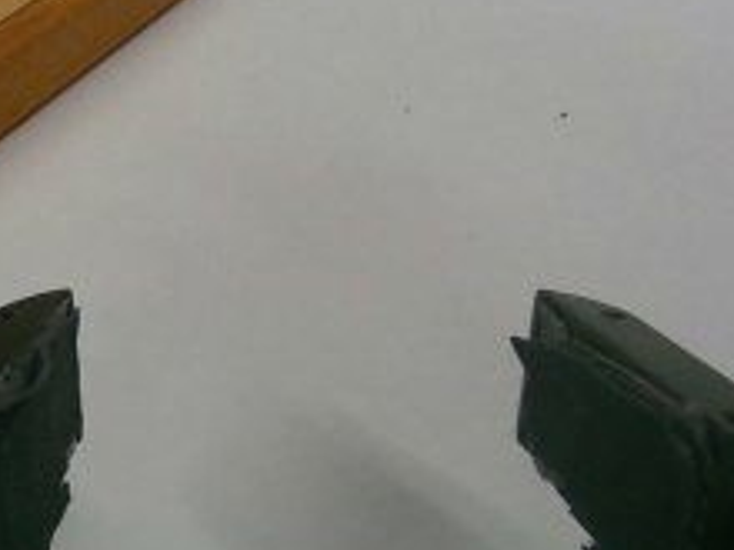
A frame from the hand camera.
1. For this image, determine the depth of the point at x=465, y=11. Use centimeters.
22 centimeters
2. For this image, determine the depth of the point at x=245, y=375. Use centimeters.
14 centimeters
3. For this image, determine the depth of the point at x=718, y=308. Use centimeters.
17 centimeters
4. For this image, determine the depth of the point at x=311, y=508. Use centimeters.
13 centimeters
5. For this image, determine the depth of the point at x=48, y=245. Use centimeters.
15 centimeters
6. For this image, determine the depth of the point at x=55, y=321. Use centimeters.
8 centimeters
